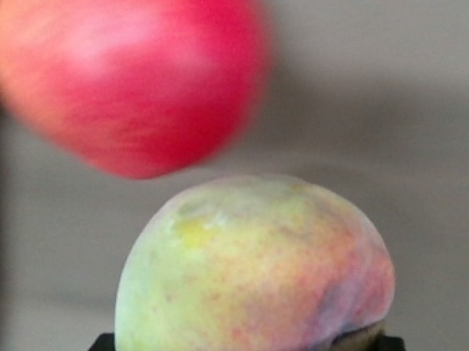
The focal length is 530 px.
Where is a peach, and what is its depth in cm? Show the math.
Location: (250, 271)
Edges: (118, 288), (336, 341)
Size in pixels = √((336 − 118)² + (341 − 288)²) = 224 px
Actual size ≈ 5.6 cm
Depth = focal length × actual size ÷ size in pixels = 530 × 5.6 ÷ 224 = 13.2 cm
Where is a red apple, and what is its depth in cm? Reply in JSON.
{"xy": [123, 29], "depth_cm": 13.9}
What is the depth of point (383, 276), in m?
0.142
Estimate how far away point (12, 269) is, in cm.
23.1
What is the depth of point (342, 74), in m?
0.206
